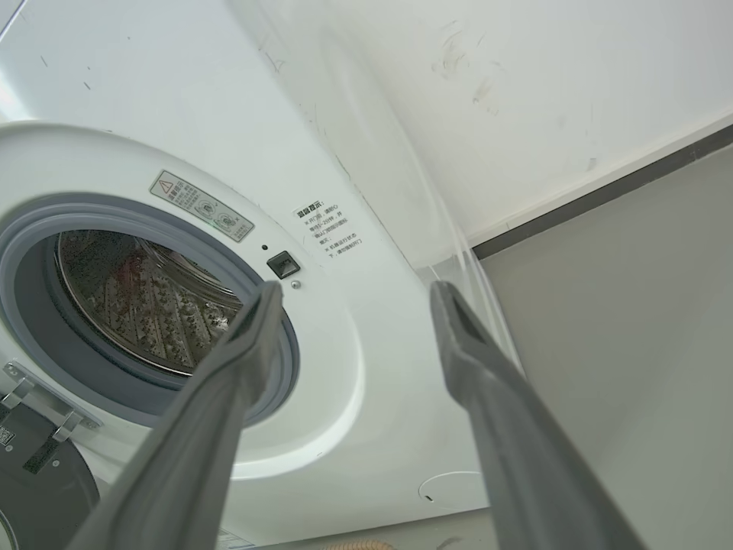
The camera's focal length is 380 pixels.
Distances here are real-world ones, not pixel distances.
Can you estimate how far point (350, 114) is from point (616, 323)? Round it. Say it as you would aloud.
fifty-eight centimetres
Tell which is farther away: point (600, 217) or point (281, 494).
point (600, 217)
For this image, is point (350, 114) less than 68 centimetres away from the camera?
yes
Is point (682, 266) more remote from the camera than point (175, 175)?
yes
I'd like the distance from the camera to point (577, 415). Round it. Say it as you would aloud.
fifty-eight centimetres
